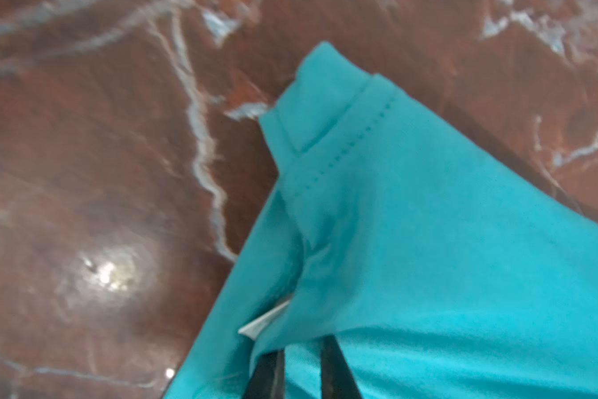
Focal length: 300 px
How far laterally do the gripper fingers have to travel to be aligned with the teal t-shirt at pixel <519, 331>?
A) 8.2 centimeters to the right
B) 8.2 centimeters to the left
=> A
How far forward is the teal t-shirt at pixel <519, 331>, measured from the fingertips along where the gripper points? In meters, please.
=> 0.013 meters
